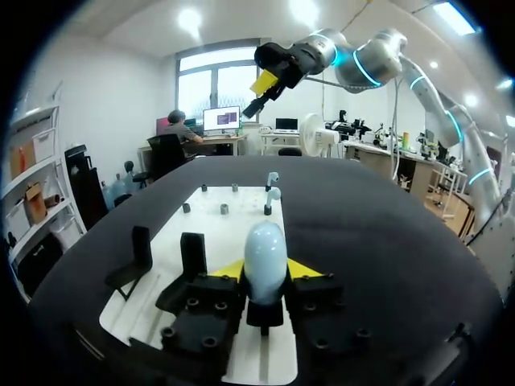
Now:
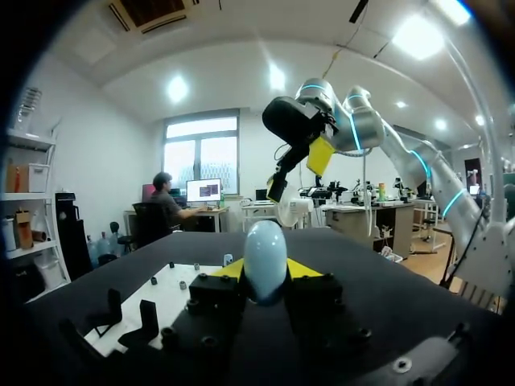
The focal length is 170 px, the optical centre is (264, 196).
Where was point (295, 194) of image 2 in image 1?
[321, 124]
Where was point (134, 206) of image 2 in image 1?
[149, 141]
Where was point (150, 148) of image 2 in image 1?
[161, 82]
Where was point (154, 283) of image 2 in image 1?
[187, 210]
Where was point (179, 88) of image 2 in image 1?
[191, 23]
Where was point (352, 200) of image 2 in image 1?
[375, 142]
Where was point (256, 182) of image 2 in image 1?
[275, 111]
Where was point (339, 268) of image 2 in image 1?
[381, 201]
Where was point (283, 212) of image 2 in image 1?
[308, 140]
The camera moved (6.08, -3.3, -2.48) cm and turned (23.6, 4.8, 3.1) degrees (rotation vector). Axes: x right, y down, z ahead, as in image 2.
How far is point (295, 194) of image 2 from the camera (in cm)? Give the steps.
Same point in image 1: (321, 124)
Lens distortion: too large to triangulate
Depth ≈ 130.0 cm
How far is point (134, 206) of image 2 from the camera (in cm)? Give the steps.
Same point in image 1: (149, 141)
Lens distortion: too large to triangulate
Depth ≈ 145.2 cm
